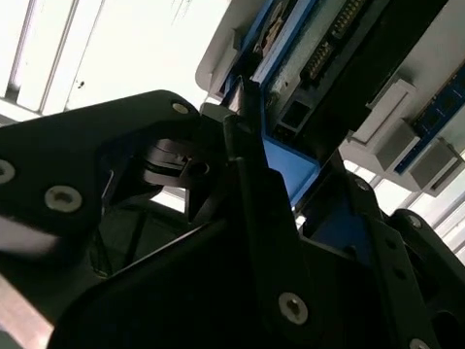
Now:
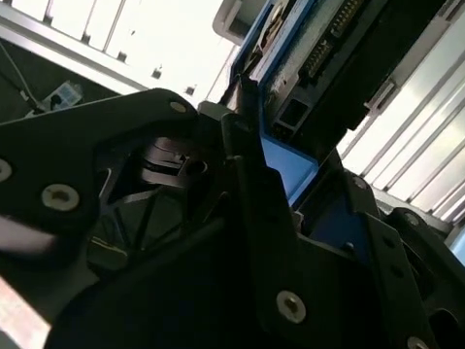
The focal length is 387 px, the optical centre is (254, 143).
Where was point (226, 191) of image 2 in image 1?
on the gripper
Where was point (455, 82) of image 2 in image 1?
out of view
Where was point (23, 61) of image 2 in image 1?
out of view
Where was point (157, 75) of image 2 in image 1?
hidden
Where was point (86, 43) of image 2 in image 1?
[13, 101]
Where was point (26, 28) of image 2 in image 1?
out of view
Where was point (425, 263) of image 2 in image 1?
on the gripper
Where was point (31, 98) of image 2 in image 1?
hidden
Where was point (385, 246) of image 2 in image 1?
on the gripper
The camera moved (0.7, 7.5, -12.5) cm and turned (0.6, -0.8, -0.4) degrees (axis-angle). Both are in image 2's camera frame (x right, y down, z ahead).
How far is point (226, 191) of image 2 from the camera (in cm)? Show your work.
Same point in image 1: it moves with the camera, so can't triangulate
Estimated depth ≈ 9.0 cm
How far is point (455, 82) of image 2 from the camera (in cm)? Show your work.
Same point in image 1: out of view, so can't triangulate
Estimated depth ≈ 42.8 cm
